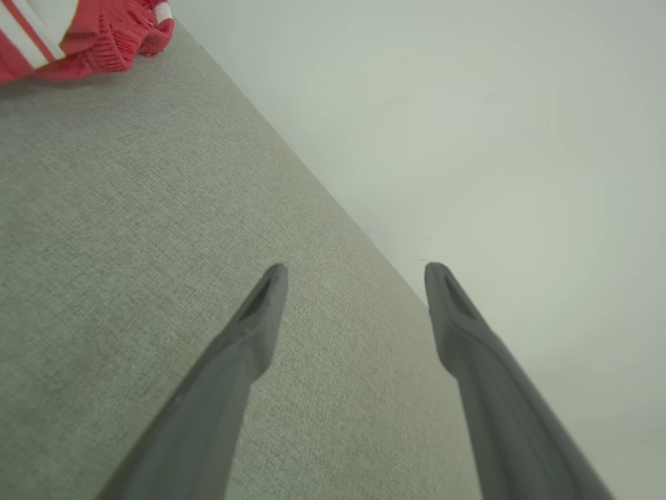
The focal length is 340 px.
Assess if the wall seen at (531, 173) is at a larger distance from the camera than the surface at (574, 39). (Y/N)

Y

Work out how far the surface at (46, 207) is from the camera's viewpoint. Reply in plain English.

From the lens, the surface at (46, 207) is about 16.5 centimeters away.

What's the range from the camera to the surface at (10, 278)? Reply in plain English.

In this image, the depth of the surface at (10, 278) is roughly 14.1 centimeters.

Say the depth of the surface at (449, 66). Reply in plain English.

The depth of the surface at (449, 66) is 52.1 centimeters.

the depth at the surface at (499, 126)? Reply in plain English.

From the lens, the surface at (499, 126) is about 54.6 centimeters away.

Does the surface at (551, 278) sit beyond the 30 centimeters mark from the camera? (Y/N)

Y

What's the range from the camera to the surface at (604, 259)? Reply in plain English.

The distance between the lens and the surface at (604, 259) is 61.0 centimeters.

